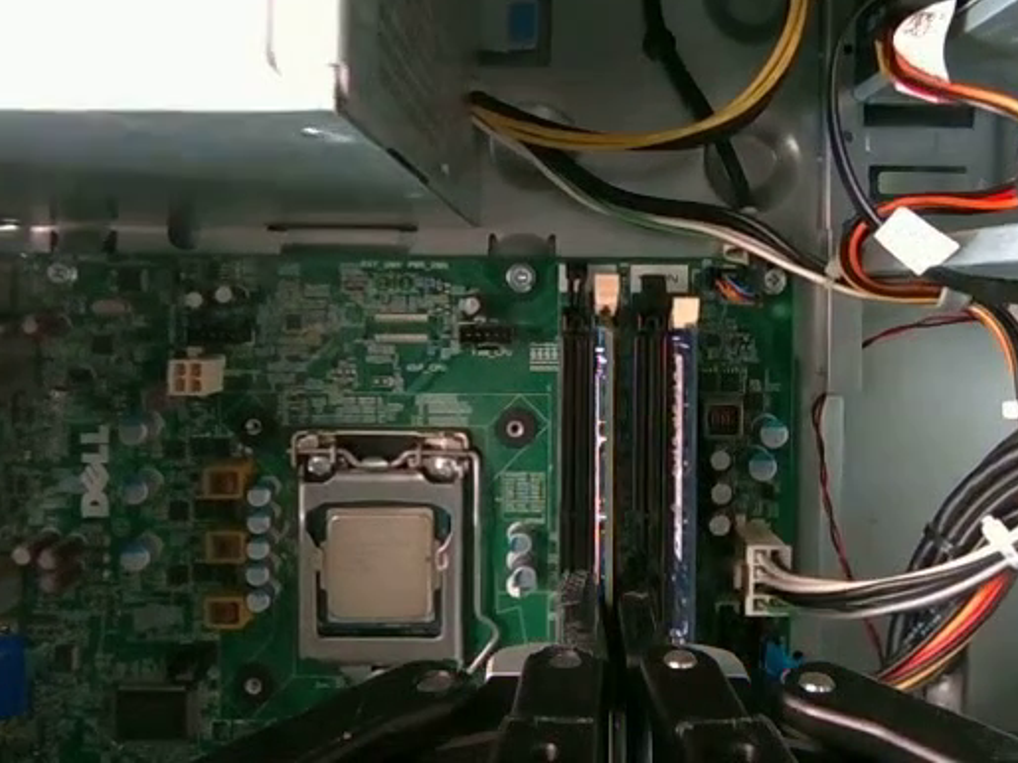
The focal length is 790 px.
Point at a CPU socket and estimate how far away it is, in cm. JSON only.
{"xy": [388, 497], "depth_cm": 22.0}
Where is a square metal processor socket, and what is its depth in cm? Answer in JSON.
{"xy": [378, 546], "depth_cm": 21.9}
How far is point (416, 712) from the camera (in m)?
0.096
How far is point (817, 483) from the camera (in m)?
0.234
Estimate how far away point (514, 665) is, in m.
0.111
